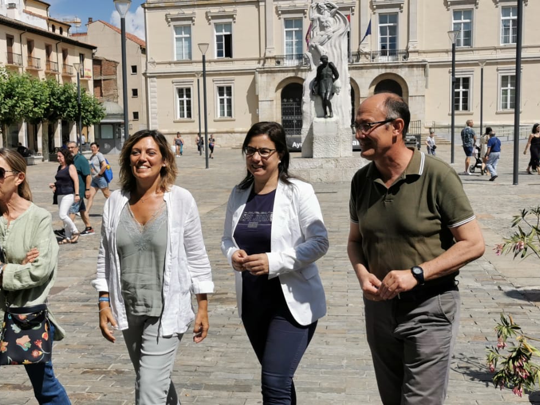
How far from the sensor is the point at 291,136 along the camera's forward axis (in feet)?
146

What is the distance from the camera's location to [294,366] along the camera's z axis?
3.51 metres

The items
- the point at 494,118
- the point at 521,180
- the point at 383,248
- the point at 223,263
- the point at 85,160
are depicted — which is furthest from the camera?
the point at 494,118

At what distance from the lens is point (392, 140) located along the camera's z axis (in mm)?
3050

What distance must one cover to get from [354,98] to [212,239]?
4065 cm

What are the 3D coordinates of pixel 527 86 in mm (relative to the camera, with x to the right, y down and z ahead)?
(17337, -7812, 48945)

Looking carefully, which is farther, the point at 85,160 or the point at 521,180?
the point at 521,180

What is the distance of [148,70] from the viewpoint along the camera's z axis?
52.5 metres

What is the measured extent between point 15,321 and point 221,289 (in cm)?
440

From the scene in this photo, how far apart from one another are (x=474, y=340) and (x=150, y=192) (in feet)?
10.8

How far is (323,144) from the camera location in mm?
21994

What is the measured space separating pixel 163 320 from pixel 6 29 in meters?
50.9

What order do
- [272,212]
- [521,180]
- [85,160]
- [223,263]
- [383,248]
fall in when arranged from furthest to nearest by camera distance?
[521,180]
[85,160]
[223,263]
[272,212]
[383,248]

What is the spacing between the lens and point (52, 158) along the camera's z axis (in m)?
47.6

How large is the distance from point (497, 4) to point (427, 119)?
8.91 meters

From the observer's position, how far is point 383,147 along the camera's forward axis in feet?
9.96

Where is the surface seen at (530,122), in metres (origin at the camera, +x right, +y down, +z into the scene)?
(17.69, -5.40, 49.31)

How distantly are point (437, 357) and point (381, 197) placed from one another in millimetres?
706

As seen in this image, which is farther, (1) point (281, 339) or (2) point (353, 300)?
(2) point (353, 300)

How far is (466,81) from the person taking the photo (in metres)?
49.4

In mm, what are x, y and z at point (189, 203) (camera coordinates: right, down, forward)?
(-401, 7, 3538)

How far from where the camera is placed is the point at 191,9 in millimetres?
51847
